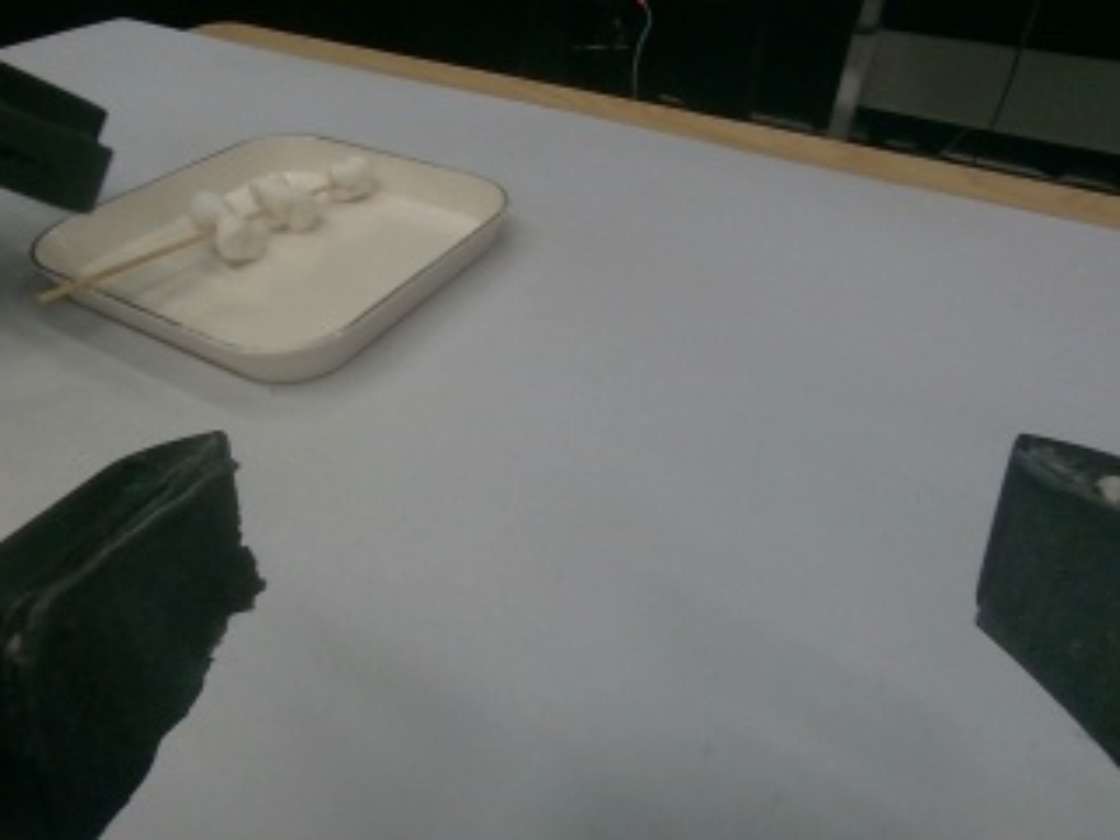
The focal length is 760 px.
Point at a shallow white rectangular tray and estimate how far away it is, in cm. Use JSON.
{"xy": [278, 316], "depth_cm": 28.6}
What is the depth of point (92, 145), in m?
0.258
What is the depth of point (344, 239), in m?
0.332
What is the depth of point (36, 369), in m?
0.263
